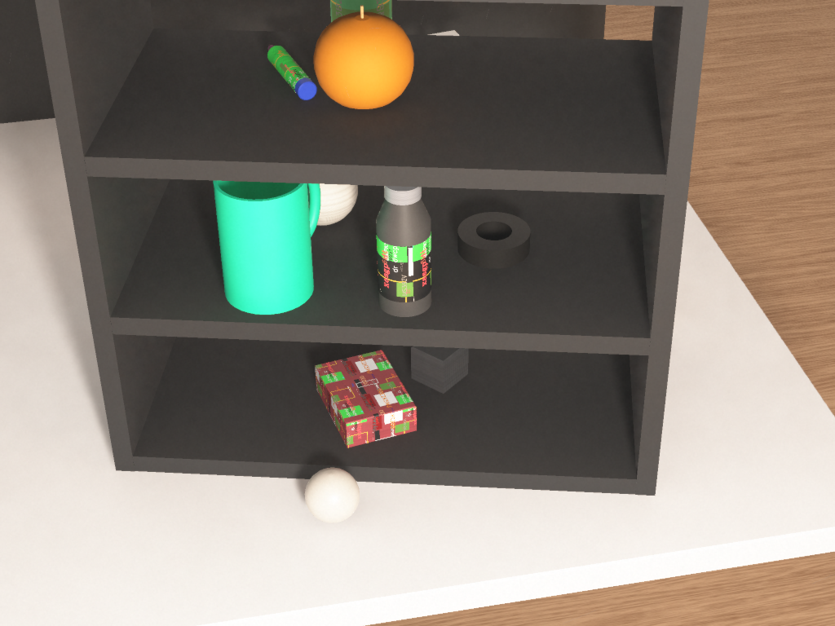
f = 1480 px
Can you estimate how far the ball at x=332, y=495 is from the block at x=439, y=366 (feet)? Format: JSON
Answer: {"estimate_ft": 0.6}
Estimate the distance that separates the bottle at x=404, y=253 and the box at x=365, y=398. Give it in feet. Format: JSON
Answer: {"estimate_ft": 0.7}
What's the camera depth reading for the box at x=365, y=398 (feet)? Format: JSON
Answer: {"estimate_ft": 4.4}
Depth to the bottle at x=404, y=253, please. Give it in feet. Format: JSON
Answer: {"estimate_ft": 3.9}
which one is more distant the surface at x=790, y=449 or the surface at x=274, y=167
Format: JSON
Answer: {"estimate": "surface at x=790, y=449"}
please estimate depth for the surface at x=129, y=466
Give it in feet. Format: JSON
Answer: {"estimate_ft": 4.4}
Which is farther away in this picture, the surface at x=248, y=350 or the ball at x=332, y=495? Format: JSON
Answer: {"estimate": "surface at x=248, y=350"}
